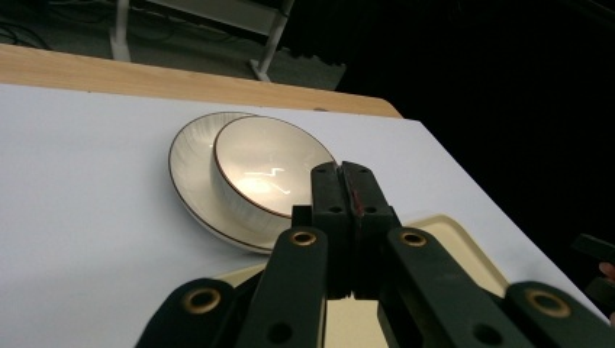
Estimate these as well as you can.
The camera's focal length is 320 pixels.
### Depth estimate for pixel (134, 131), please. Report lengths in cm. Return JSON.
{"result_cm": 31.1}

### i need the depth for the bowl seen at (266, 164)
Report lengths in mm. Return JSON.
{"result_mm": 296}

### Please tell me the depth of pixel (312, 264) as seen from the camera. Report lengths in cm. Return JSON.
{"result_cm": 6.3}

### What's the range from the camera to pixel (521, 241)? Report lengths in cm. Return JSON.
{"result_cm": 53.0}

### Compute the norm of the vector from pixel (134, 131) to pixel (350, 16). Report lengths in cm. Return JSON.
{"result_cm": 185.2}

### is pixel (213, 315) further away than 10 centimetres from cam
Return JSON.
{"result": false}

